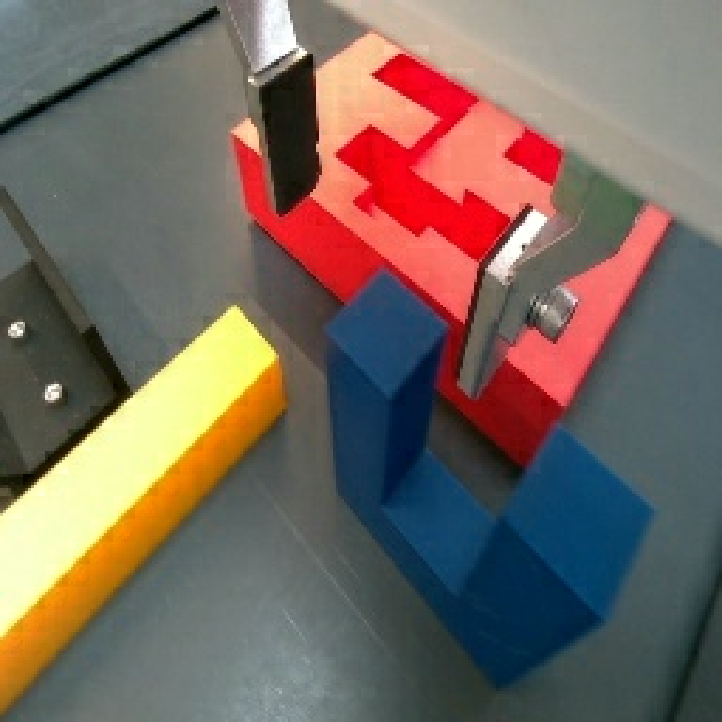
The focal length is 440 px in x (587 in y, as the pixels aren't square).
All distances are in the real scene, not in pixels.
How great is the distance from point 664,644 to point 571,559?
128mm

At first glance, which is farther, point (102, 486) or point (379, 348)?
point (102, 486)

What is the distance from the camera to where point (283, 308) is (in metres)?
0.283

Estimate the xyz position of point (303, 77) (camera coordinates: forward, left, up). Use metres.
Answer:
(0.155, 0.018, 0.075)

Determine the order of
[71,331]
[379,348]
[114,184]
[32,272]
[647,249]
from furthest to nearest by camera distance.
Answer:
[114,184] > [32,272] > [71,331] > [647,249] > [379,348]

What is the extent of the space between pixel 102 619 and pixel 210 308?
143 millimetres

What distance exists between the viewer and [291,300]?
11.26 inches

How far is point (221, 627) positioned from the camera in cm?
19.8

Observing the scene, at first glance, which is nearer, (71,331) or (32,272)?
(71,331)

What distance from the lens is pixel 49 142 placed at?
36.9 cm

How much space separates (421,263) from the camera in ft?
0.732

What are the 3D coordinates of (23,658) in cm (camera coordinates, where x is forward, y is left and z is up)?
(18.0, 13.5, -9.2)

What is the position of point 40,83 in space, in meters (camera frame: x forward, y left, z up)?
(0.388, 0.278, 0.186)

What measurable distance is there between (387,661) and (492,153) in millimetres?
228

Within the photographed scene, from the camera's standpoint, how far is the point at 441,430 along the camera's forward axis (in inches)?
9.51

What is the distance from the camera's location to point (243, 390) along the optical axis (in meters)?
0.212

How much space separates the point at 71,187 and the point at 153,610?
0.879ft

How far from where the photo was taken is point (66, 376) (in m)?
0.254

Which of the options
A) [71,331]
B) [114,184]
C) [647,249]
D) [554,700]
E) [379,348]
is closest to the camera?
[379,348]

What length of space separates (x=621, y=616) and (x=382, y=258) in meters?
0.169

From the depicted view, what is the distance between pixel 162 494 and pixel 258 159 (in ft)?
0.521

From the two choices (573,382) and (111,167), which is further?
(111,167)

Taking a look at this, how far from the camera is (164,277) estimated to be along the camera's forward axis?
0.297 metres
